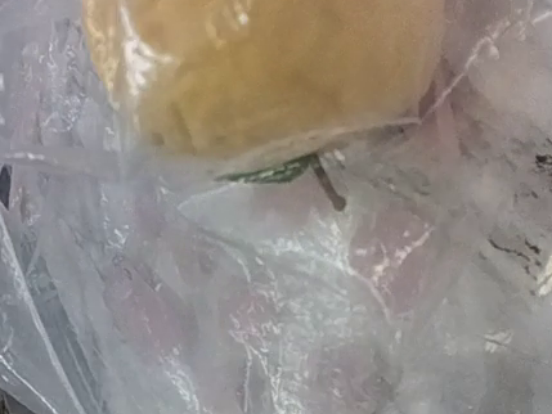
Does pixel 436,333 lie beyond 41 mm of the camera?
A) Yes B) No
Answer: A
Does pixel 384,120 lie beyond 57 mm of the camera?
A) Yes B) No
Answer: A
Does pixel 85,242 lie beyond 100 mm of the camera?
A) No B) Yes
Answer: B
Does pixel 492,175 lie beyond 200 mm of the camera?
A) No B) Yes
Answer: A
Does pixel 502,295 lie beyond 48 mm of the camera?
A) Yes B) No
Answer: A
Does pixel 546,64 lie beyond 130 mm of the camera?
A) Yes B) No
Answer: B
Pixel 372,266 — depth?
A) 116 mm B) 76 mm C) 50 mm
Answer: A
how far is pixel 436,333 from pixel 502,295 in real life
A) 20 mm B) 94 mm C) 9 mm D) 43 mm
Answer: A
